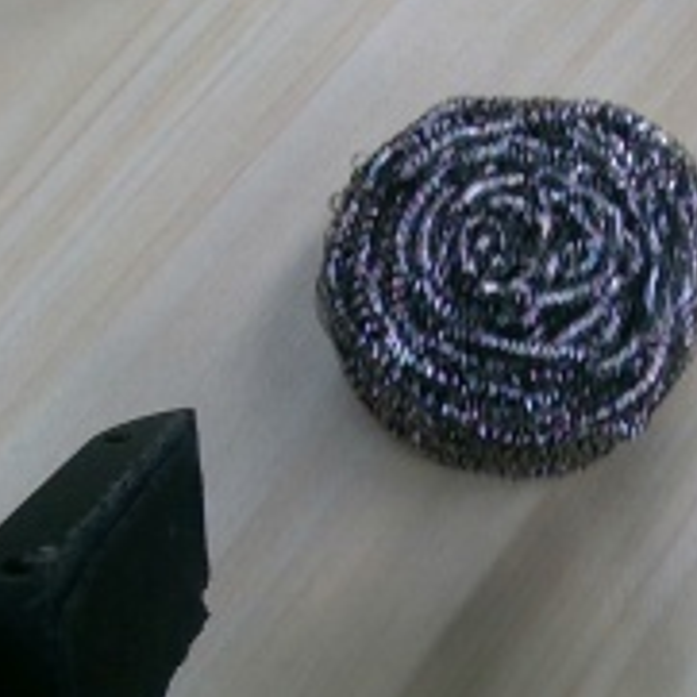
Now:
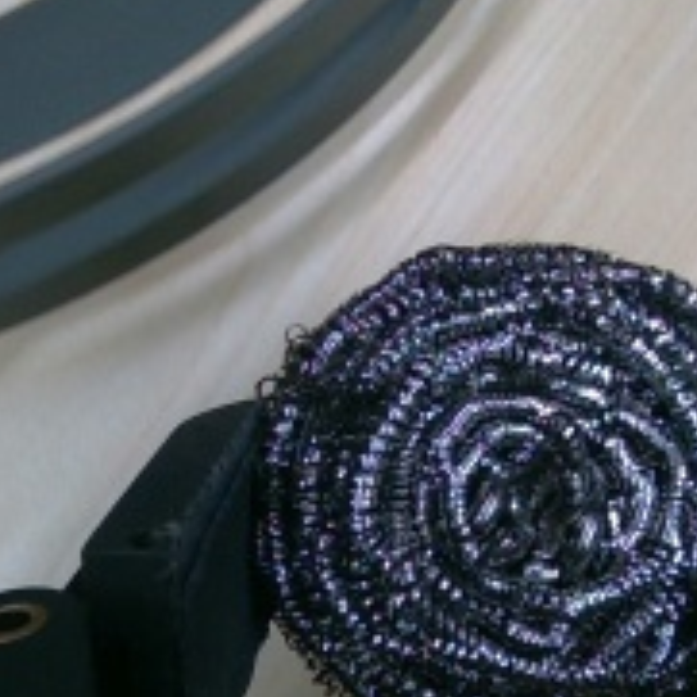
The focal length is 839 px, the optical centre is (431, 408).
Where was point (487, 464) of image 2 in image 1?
moved
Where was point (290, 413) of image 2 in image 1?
moved
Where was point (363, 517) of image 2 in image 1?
moved
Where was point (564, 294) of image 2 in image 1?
moved
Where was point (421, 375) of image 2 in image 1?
moved
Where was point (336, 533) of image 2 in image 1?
moved
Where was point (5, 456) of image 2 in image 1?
out of view
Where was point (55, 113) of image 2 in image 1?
out of view
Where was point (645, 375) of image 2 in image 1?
moved
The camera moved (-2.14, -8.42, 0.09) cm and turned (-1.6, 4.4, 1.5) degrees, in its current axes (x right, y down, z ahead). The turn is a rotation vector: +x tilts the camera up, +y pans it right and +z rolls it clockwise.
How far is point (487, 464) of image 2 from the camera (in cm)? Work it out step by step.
Same point in image 1: it moved, so can't triangulate
Estimated depth ≈ 8.4 cm
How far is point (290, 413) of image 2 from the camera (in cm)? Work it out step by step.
Same point in image 1: it moved, so can't triangulate
Estimated depth ≈ 8.9 cm
